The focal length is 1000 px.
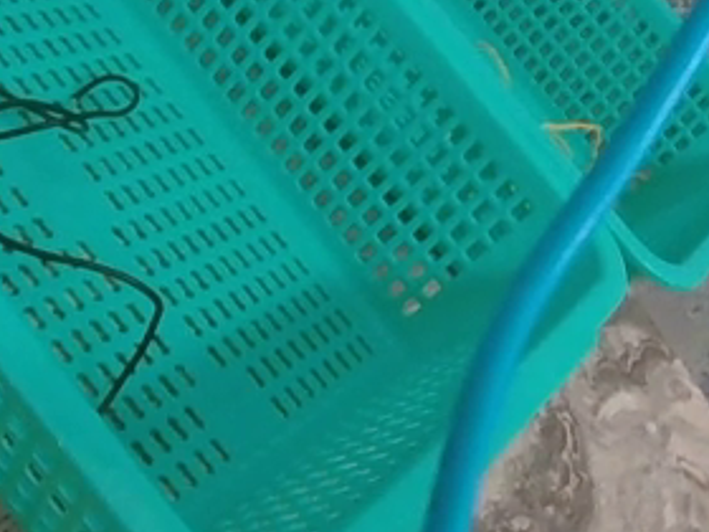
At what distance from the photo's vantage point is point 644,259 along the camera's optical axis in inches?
16.41

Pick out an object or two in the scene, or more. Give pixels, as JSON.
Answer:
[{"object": "blue cable", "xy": [576, 241]}]

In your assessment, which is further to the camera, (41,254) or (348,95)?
(348,95)

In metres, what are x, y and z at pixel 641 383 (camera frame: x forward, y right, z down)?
(0.558, 0.165, 0.067)

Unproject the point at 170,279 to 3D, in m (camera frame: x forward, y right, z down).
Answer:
(0.399, -0.072, 0.006)

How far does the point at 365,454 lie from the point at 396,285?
140 millimetres

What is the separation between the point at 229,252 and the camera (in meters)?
0.425

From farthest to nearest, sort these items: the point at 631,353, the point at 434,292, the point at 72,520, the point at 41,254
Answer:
the point at 631,353 > the point at 434,292 > the point at 41,254 > the point at 72,520

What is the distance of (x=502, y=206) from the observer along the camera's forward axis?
0.419m

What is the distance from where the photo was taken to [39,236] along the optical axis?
37.4 centimetres

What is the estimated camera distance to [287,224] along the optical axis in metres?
0.458

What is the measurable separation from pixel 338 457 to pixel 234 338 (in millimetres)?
83

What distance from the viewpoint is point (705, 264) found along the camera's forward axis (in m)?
0.446

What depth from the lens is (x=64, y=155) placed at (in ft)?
1.327

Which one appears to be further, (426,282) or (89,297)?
(426,282)

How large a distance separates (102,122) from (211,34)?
7.0cm

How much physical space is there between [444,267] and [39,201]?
0.169m

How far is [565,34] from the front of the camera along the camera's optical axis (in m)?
0.650
